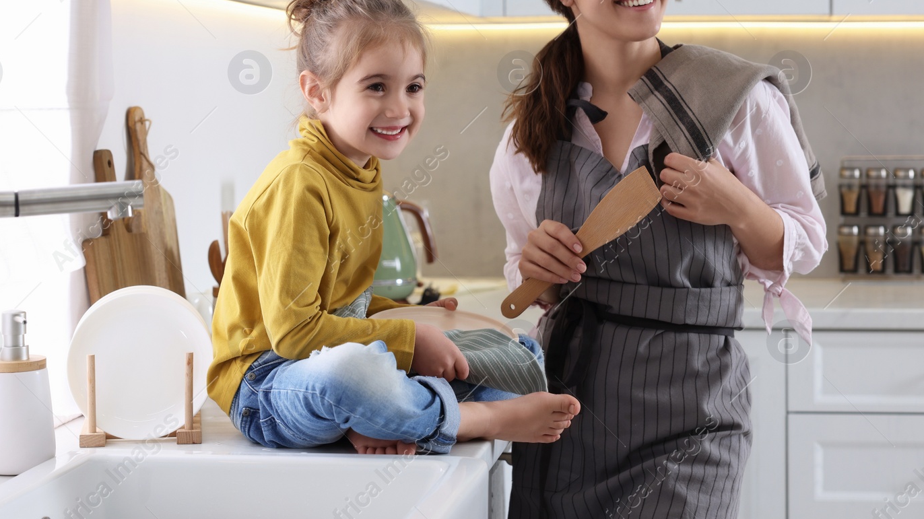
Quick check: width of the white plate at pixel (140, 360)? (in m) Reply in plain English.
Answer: That'd be about 0.21 m.
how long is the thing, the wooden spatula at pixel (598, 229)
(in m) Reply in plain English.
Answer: I'd say 0.27 m.
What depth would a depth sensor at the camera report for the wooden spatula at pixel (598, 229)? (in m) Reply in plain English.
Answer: Approximately 2.11 m.
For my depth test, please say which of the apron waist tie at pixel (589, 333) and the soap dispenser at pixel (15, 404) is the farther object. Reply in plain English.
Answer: The apron waist tie, I'd say.
